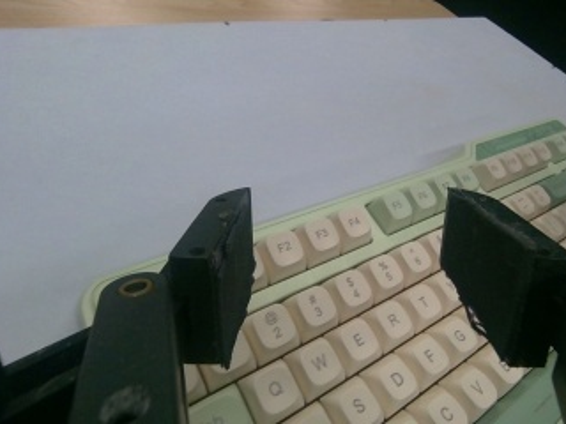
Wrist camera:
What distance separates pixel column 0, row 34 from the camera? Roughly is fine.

0.27 m

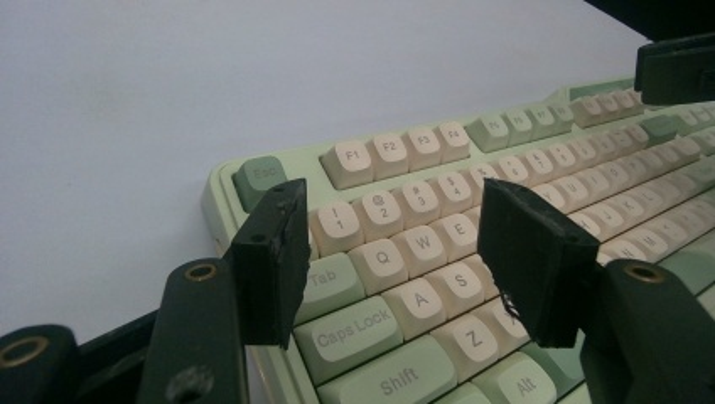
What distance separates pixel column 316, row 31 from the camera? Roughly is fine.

0.30 m

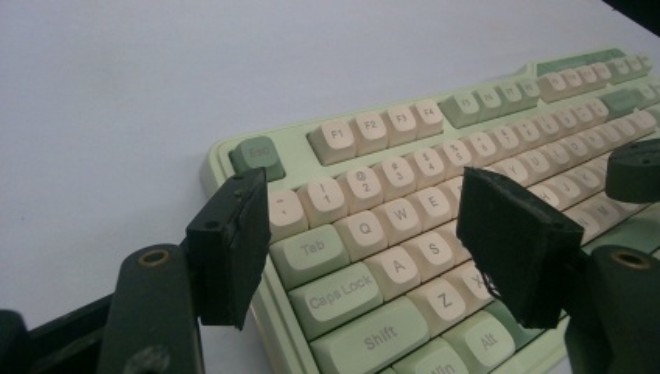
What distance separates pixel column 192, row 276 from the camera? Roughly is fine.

0.07 m

